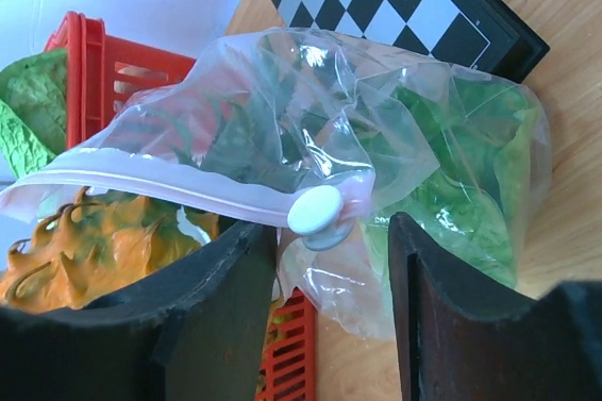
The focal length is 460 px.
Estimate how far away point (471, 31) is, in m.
0.30
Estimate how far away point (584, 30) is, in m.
0.28
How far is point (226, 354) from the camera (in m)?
0.09
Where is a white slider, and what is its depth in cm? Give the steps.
Location: (316, 213)
Edges: (301, 196), (342, 239)
Size in pixels = √((342 − 301)² + (239 − 196)²) = 59 px
Actual size ≈ 1.7 cm
Distance from the camera = focal length × actual size / size in pixels = 460 × 1.7 / 59 = 13.3 cm
